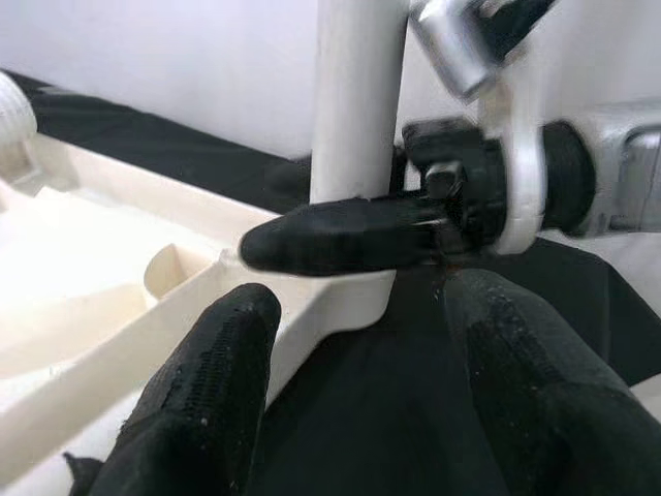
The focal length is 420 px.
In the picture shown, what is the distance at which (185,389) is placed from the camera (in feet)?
0.209

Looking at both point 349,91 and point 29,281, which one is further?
point 29,281

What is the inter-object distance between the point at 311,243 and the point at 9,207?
250mm

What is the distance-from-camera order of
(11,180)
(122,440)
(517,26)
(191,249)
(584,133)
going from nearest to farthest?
1. (122,440)
2. (517,26)
3. (584,133)
4. (191,249)
5. (11,180)

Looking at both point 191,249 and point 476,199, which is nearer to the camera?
point 476,199

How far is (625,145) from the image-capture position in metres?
0.155

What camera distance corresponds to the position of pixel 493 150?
0.516ft

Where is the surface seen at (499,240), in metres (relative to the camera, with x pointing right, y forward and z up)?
(0.063, 0.161, 0.004)

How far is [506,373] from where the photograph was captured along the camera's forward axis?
0.069 meters

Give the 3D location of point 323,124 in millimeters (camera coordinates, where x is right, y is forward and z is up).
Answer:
(-5, 187, 56)

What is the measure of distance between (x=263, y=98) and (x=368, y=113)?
0.955 feet

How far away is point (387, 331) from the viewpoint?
0.238 metres

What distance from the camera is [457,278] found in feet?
0.310

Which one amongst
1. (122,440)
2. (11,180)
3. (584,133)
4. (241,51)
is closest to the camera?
(122,440)

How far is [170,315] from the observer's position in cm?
18.5

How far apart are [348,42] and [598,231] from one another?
12.8 cm

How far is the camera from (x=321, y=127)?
0.188 metres

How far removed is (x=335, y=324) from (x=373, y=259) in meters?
0.075

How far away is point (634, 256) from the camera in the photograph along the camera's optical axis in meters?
0.335

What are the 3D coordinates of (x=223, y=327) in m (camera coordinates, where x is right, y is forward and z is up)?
(-0.021, 0.078, -0.014)

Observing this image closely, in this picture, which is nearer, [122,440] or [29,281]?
[122,440]

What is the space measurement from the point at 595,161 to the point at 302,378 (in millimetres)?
158

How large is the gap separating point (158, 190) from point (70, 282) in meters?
0.088
